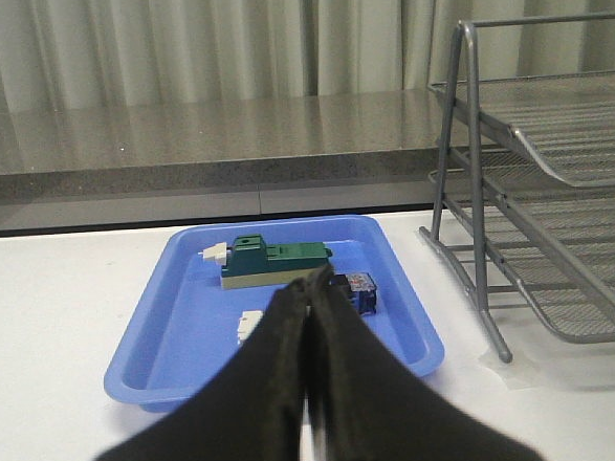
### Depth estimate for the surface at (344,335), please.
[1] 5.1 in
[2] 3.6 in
2

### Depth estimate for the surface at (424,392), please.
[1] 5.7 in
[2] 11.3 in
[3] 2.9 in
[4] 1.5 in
3

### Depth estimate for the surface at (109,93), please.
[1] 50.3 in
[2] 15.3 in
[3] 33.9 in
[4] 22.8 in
1

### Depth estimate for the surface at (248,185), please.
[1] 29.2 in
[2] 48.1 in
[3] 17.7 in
1

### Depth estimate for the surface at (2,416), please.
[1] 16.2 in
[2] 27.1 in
1

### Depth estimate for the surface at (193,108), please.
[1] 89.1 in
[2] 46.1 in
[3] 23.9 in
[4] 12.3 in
2

